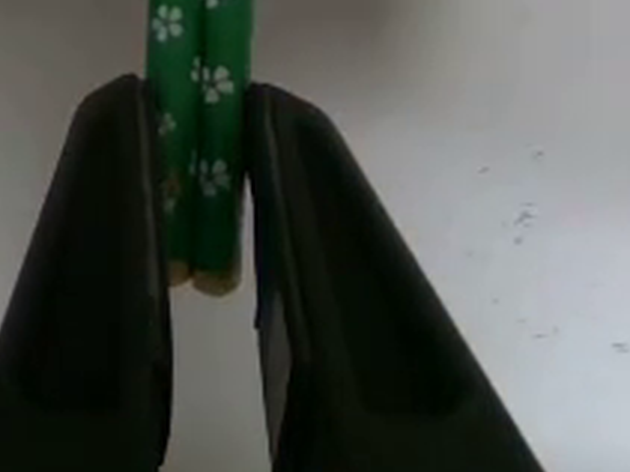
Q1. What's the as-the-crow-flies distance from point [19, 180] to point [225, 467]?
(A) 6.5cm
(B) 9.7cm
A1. A

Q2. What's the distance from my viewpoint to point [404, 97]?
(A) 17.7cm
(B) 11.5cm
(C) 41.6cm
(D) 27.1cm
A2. A

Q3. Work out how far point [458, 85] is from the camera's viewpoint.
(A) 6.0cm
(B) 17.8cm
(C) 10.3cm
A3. B

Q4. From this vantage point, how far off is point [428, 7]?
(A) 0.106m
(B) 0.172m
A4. B

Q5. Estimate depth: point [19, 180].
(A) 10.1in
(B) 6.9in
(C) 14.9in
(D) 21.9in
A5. B

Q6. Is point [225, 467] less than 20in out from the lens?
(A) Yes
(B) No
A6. A

